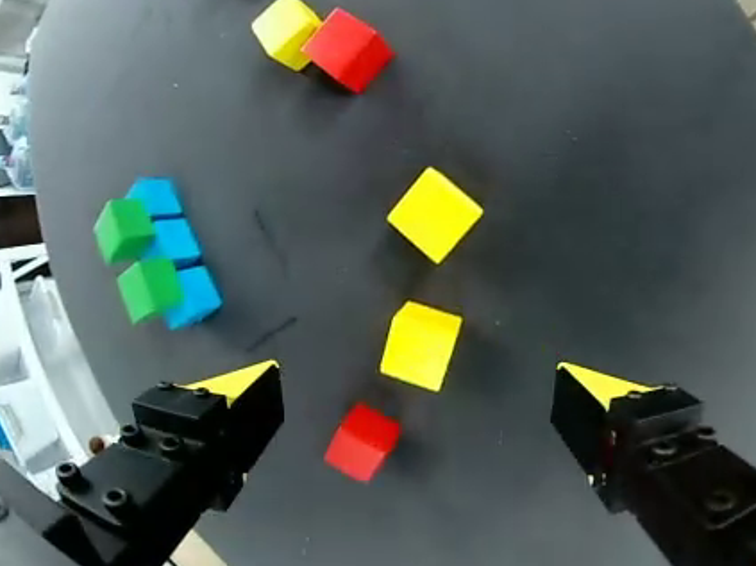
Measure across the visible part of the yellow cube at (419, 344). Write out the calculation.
Physical size ≈ 3.0 cm
Endpoints: (388, 335), (451, 355)
Size in the image = √((451 − 388)² + (355 − 335)²) = 66 px
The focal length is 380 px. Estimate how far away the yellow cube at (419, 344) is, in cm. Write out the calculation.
Distance from the camera = focal length × physical size / size in the image = 380 × 3.0 / 66 = 17.3 cm
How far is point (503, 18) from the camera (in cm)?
17.3
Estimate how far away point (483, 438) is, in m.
0.192
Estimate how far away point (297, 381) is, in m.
0.218
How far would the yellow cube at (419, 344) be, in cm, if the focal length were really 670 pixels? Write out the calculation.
Distance from the camera = focal length × physical size / size in the image = 670 × 3.0 / 66 = 30.5 cm
